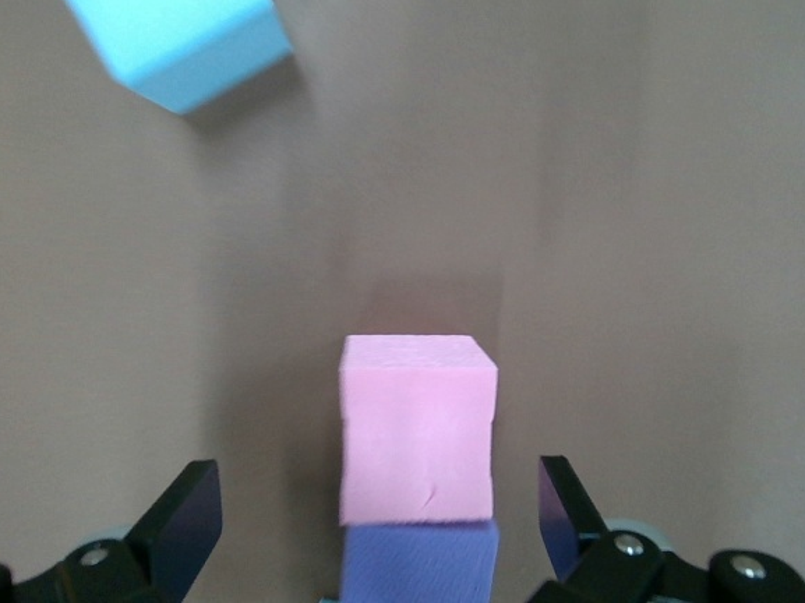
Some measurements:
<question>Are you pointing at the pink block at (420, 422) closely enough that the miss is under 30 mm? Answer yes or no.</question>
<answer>yes</answer>
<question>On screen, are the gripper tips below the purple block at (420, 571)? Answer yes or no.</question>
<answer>no</answer>
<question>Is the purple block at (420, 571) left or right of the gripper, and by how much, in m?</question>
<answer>right by 0.014 m</answer>
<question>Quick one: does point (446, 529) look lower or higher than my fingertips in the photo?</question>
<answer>lower</answer>
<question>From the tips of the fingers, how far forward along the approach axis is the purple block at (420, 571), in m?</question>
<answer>0.040 m</answer>
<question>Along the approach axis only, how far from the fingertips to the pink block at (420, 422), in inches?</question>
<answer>1.7 in</answer>
